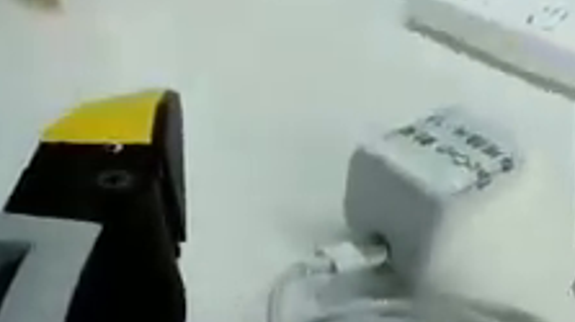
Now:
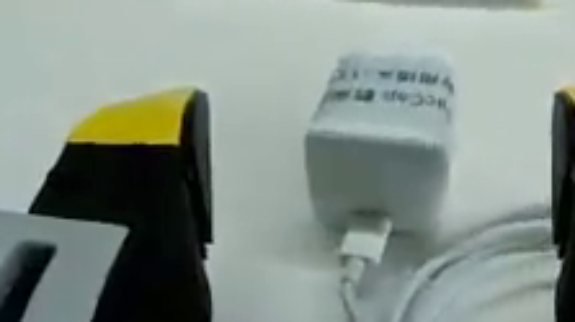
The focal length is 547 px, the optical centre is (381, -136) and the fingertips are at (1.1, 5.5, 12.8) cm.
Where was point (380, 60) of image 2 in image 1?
[469, 120]
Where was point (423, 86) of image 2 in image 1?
[482, 154]
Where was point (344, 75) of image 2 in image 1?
[429, 121]
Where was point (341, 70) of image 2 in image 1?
[433, 117]
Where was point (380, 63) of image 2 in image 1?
[466, 122]
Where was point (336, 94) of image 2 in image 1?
[407, 129]
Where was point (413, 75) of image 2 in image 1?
[482, 143]
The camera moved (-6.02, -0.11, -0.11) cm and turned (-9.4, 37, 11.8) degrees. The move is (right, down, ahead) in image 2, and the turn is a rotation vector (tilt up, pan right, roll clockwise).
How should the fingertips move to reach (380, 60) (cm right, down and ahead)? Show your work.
In image 1: (469, 120)
Lens distortion: large, but it has little effect on this depth
Without the rotation = (469, 120) rotated by (9.4, -37, -11.8) degrees = (146, 46)
Parallax in x = 146 - 380 = -234 px
Pixels from centre = 146 - 381 = -235 px
Depth = (focal length * move right - pixels from centre * move ahead) / parallax = (547 * (-6.02) - (-235) * (-0.11)) / (-234) = (-3292.94 - 25.85) / (-234) = -3318.79 / (-234) = 14.2 cm
Right of the camera: about 0.0 cm
Down from the camera: about 5.3 cm
From the fingertips = (right, down, depth) - fingertips = (0.0, 5.3, 14.2) - (1.1, 5.5, 12.8) = (-1.1, -0.2, 1.4) cm
Between the fingers? maybe
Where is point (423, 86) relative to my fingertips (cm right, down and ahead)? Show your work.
In image 1: (482, 154)
Lens distortion: large, but it has little effect on this depth
Without the rotation = (482, 154) rotated by (9.4, -37, -11.8) degrees = (167, 71)
Parallax in x = 167 - 423 = -256 px
Pixels from centre = 167 - 381 = -214 px
Depth = (focal length * move right - pixels from centre * move ahead) / parallax = (547 * (-6.02) - (-214) * (-0.11)) / (-256) = (-3292.94 - 23.54) / (-256) = -3316.48 / (-256) = 13.0 cm
Right of the camera: about 1.1 cm
Down from the camera: about 5.6 cm
From the fingertips = (right, down, depth) - fingertips = (1.1, 5.6, 13.0) - (1.1, 5.5, 12.8) = (0.0, 0.1, 0.2) cm
Between the fingers? yes
